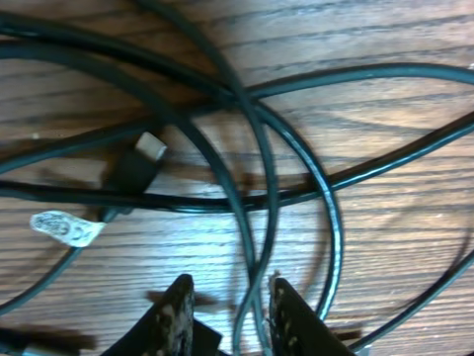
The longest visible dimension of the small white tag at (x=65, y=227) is 2.0cm.
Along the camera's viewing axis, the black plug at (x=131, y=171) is 9.9cm out.
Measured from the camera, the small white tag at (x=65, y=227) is 9.8cm away.
